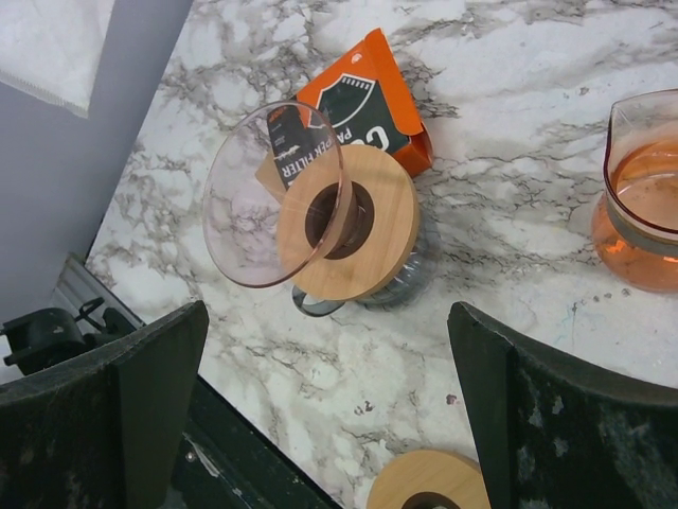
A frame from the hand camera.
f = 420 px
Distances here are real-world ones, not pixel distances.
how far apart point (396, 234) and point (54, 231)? 27.4 inches
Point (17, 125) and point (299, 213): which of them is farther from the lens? point (17, 125)
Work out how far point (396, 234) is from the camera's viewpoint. 11.2 inches
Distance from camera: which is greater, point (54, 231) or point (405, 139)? point (54, 231)
